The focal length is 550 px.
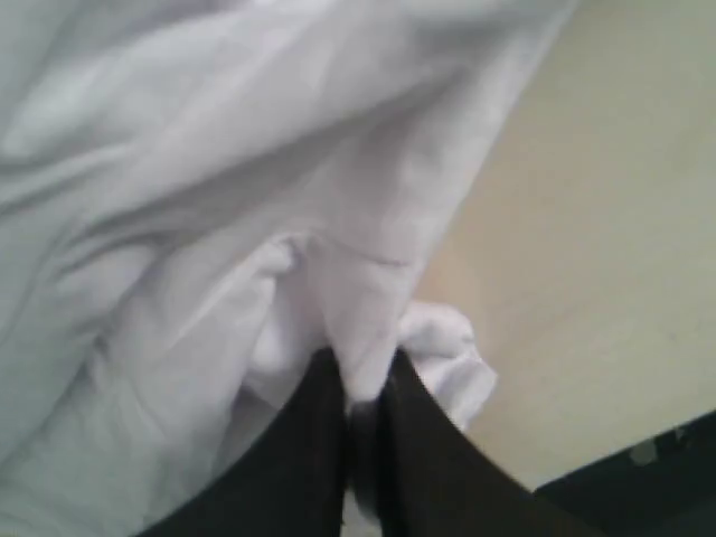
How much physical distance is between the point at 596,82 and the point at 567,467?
0.12 metres

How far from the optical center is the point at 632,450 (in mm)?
159

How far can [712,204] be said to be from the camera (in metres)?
0.11

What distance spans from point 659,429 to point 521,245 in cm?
7.7

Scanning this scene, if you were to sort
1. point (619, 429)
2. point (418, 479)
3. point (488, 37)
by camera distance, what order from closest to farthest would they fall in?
point (418, 479)
point (488, 37)
point (619, 429)

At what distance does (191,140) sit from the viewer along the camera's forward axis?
0.332 ft

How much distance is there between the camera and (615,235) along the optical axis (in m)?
0.12

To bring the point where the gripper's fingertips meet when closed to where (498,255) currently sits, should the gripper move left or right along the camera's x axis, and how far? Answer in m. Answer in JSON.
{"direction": "right", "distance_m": 0.029}

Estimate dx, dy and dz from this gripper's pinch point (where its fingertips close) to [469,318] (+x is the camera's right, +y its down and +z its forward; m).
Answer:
(0.025, -0.014, 0.011)

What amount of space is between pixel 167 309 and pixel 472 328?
0.07 m

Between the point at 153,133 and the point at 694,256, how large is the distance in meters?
0.11

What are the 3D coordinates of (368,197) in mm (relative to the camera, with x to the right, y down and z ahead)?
(2, -9, 109)

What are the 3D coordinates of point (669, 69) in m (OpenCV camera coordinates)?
(0.053, -0.029, 0.094)

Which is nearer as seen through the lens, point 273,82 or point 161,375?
point 273,82

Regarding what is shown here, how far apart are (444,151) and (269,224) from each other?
1.51 inches

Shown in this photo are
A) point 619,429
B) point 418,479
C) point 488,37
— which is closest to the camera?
point 418,479

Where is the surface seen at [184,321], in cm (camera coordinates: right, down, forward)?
(-3.8, 1.7, 12.1)

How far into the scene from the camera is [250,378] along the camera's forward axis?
125 mm

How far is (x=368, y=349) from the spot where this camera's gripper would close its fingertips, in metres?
0.01

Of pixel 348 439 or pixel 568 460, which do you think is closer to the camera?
pixel 348 439

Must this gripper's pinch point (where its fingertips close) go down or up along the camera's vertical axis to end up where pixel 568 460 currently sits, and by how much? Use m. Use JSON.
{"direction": "down", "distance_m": 0.032}

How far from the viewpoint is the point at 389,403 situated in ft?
0.30

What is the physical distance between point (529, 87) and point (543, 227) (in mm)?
31

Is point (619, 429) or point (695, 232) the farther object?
point (619, 429)

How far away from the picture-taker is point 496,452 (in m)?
0.17

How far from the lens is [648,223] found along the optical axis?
0.371ft

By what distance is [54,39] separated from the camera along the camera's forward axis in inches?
3.60
